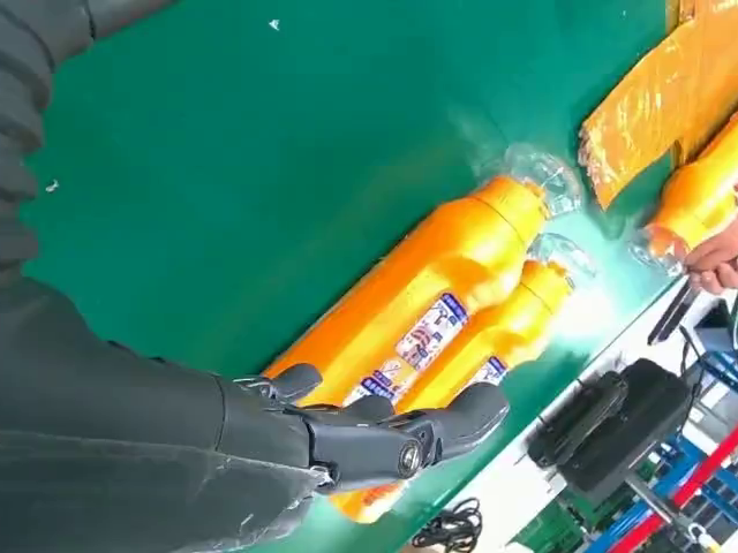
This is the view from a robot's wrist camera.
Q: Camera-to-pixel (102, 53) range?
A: About 19.4 cm
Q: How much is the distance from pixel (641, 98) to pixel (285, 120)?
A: About 30.7 cm
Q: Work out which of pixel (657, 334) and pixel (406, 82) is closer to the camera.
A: Pixel (406, 82)
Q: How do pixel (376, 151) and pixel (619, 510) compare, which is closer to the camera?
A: Pixel (376, 151)
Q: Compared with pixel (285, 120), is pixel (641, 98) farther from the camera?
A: Yes
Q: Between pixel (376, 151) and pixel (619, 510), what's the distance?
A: About 229.0 cm
